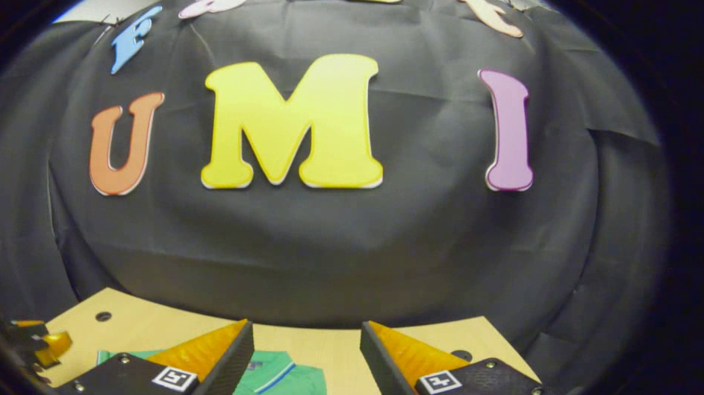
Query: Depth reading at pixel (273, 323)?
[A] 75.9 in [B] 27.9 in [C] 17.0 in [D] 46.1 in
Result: C
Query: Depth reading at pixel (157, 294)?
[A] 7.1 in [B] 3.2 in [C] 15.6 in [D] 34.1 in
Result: C
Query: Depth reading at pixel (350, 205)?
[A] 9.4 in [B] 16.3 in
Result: B
